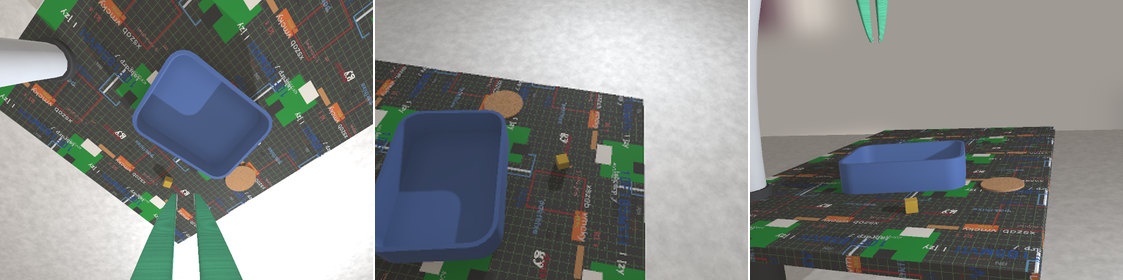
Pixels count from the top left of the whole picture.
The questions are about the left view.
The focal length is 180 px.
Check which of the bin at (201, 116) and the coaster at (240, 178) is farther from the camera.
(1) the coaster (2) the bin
1

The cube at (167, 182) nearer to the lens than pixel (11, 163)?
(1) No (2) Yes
2

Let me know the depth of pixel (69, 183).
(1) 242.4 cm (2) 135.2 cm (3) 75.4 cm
2

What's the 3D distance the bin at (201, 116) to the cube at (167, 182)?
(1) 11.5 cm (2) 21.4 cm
2

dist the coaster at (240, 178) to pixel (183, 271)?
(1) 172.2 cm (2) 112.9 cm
1

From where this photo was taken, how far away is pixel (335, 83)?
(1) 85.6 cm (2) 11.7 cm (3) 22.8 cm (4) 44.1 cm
4

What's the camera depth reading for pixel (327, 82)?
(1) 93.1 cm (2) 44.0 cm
2

